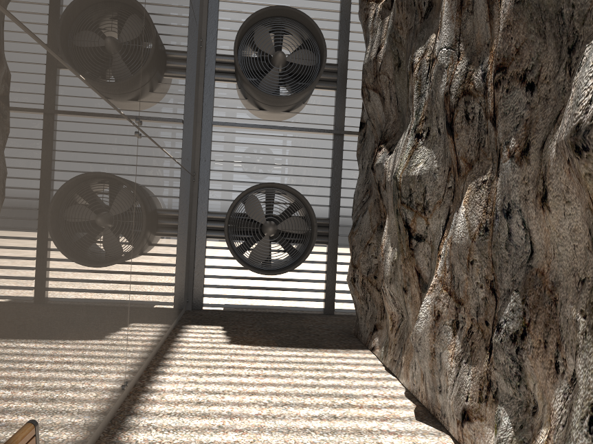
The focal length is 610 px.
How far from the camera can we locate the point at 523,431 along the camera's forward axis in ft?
13.1

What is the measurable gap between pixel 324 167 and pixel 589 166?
8.99 meters

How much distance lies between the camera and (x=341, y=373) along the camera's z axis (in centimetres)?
717

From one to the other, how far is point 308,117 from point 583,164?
9287 millimetres

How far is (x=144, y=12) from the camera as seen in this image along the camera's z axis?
560 centimetres

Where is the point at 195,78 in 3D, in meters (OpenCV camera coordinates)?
(-1.77, -2.52, 10.79)

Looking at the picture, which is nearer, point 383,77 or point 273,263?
point 383,77

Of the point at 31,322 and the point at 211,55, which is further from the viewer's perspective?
the point at 211,55

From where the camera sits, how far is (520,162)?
406cm

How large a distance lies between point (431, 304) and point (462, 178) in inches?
46.4

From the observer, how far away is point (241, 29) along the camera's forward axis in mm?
10447

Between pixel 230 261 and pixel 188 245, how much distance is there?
42.2 inches

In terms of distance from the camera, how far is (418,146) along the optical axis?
6413mm

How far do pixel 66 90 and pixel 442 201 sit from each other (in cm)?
370

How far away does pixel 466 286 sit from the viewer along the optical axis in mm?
5013

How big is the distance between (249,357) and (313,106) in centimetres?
591

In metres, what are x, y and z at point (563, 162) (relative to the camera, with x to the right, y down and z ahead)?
(1.52, -0.34, 3.44)

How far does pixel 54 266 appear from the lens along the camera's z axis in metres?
3.32

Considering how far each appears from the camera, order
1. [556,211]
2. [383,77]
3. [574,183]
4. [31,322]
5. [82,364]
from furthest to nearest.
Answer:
1. [383,77]
2. [82,364]
3. [556,211]
4. [574,183]
5. [31,322]

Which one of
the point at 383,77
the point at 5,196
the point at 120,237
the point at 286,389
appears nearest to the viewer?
the point at 5,196

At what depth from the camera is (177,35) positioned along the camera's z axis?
8.01 m

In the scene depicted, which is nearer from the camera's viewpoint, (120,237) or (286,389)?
(120,237)

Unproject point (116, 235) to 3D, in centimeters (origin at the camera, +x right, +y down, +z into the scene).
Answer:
(-142, 10, 486)
